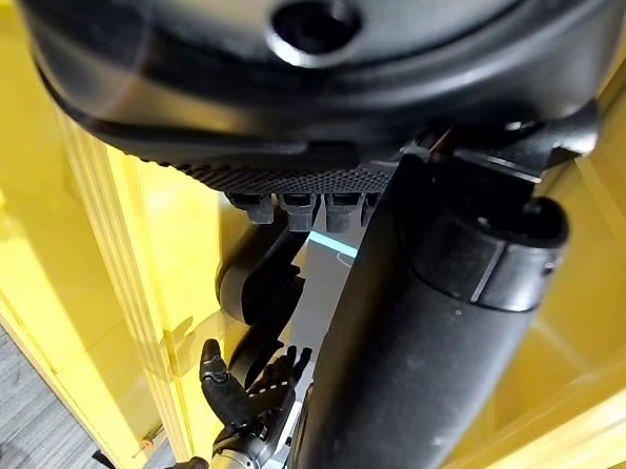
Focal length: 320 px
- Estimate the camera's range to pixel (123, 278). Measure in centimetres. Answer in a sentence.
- The z-distance from the camera to pixel (123, 278) is 34.4 cm.
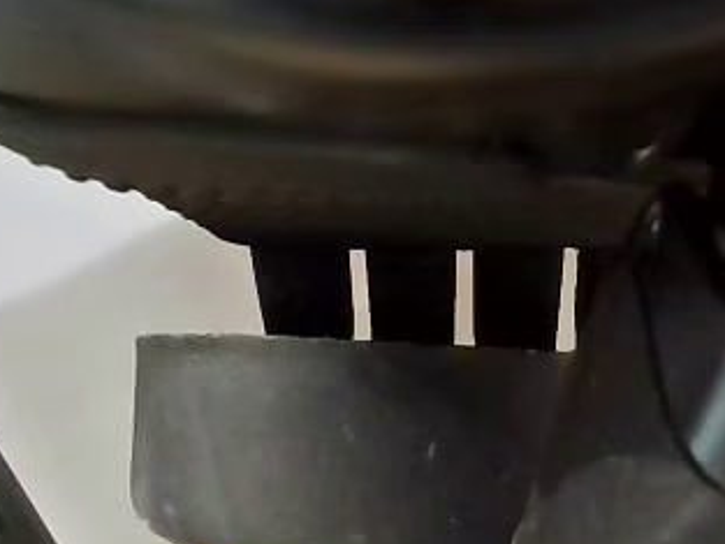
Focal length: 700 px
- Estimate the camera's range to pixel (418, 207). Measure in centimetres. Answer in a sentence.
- The z-distance from the camera to pixel (418, 207) is 6.9 cm.
